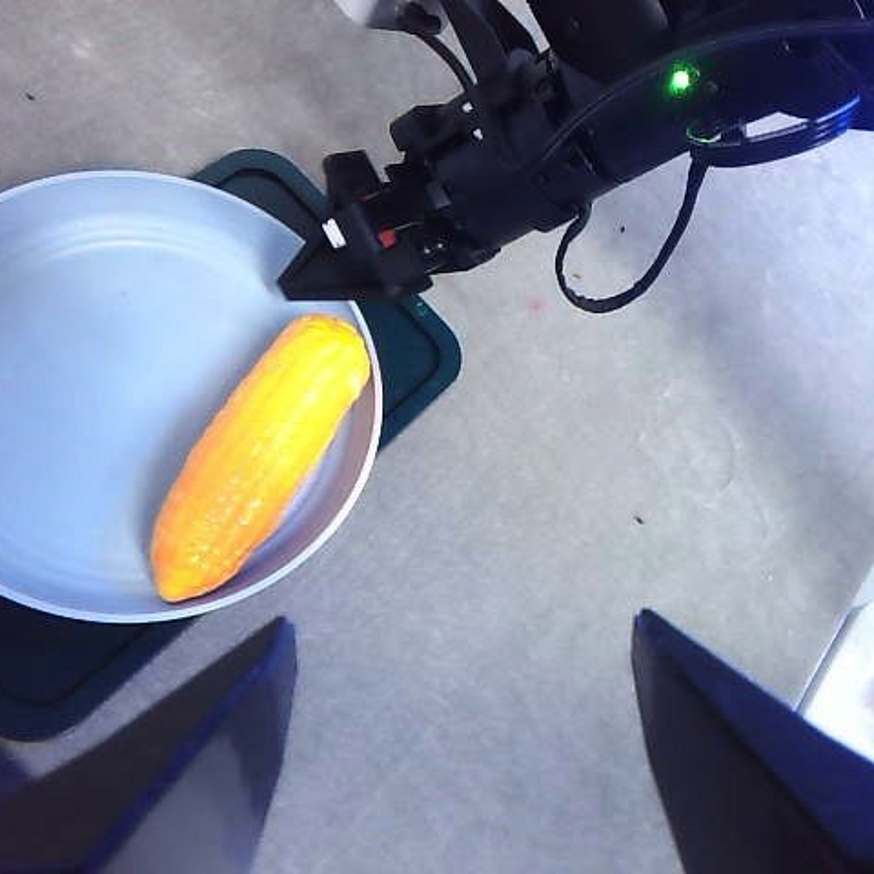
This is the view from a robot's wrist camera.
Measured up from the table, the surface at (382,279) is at 73 mm.
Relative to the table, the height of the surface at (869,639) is 0 mm.
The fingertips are 257 mm off the table.
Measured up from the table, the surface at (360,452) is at 37 mm.
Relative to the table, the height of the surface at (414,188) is 102 mm.
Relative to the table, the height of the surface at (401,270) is 79 mm.
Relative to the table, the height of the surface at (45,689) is 0 mm.
